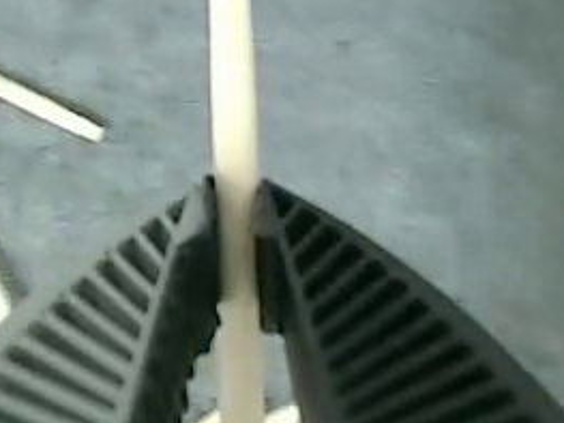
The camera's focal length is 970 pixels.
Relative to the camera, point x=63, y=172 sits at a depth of 29.6 cm.
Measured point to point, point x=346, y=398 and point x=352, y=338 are 0.8 cm apart.
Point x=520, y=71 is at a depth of 29.5 cm.
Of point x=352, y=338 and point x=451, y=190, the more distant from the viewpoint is point x=451, y=190.
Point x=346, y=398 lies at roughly 9.8 cm from the camera.
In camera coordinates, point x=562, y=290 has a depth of 29.7 cm.
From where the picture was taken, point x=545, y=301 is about 29.7 cm away.
